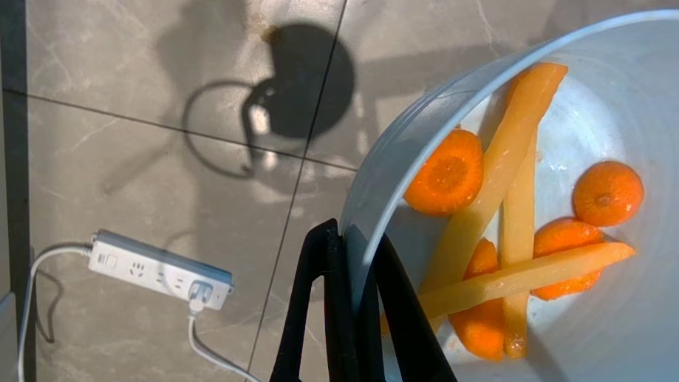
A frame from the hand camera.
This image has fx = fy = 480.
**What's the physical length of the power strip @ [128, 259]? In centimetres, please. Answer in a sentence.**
My estimate is 21.4 centimetres.

